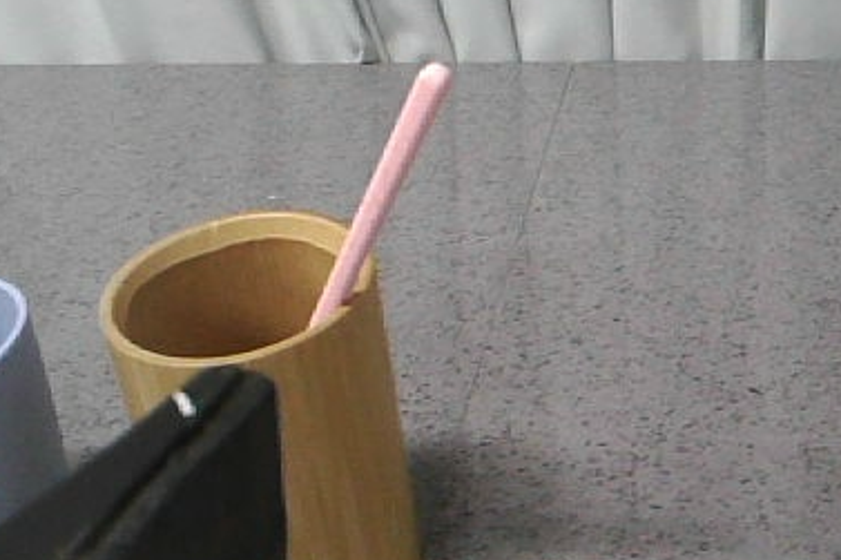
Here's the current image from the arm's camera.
[request] Would lining up on the bamboo holder seen at (224, 293) mean heading right?
a: No
b: Yes
[reply] a: No
[request] How far ahead of your fingertips is the bamboo holder seen at (224, 293), counting only the way the gripper faces?
a: 23.2 cm
b: 14.0 cm
c: 38.5 cm
d: 8.4 cm
[reply] a: 23.2 cm
